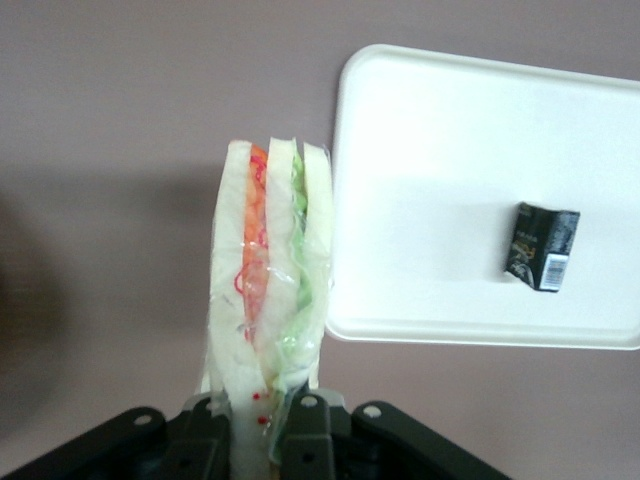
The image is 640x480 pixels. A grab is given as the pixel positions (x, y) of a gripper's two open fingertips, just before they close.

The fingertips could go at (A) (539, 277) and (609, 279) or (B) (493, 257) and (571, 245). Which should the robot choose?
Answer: B

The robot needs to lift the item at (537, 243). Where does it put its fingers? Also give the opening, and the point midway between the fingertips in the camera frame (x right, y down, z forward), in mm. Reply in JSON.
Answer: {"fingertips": [[532, 291], [544, 196]], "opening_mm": 90, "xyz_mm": [199, 0, 356]}

